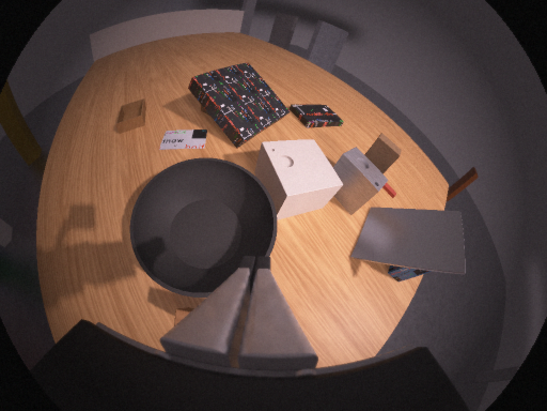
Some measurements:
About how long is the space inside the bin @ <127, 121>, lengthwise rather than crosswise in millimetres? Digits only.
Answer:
77
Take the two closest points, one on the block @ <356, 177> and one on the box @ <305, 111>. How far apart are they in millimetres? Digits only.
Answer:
137
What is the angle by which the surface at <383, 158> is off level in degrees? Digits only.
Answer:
90
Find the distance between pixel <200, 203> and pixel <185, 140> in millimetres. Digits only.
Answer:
141
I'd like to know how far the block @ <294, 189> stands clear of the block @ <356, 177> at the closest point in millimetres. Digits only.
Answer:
24
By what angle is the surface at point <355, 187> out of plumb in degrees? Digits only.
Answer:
0
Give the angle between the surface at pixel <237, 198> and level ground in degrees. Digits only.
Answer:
45
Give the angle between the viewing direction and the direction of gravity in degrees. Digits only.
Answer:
33
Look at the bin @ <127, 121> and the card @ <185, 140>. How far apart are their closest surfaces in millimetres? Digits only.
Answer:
65
